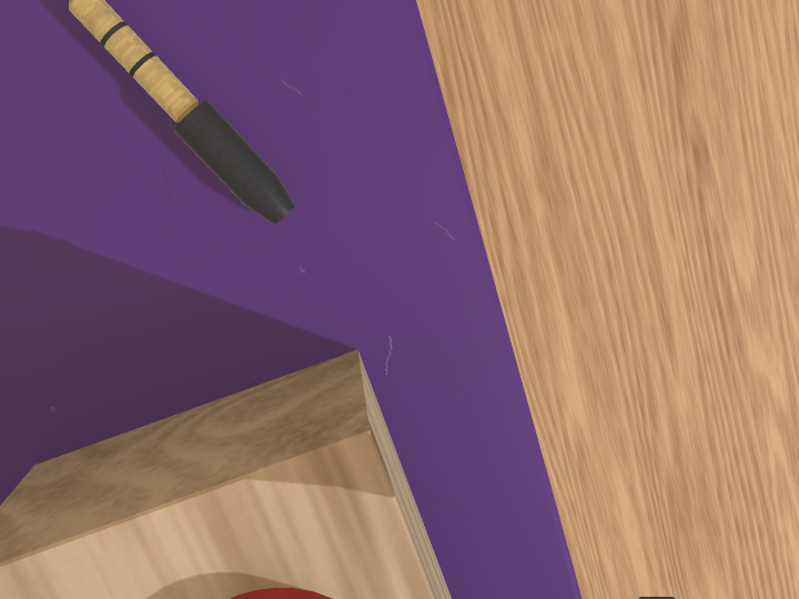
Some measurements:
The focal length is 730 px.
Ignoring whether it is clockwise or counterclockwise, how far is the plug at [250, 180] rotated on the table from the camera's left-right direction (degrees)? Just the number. 49
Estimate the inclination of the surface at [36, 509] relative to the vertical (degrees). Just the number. 0
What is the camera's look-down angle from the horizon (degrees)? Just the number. 75
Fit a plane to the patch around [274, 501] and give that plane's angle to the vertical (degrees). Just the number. 90
